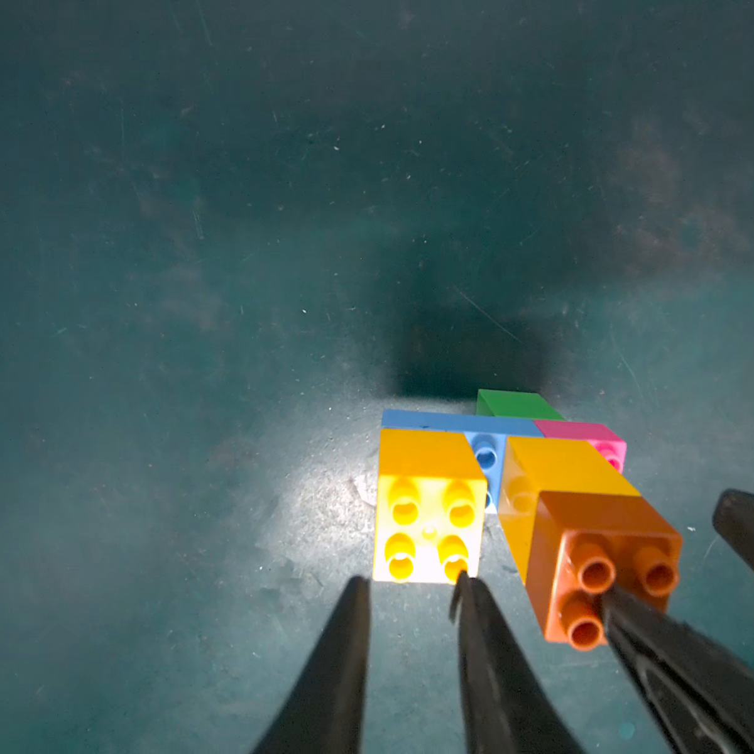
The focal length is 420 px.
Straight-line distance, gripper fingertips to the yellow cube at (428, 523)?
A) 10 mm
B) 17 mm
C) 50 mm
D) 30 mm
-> D)
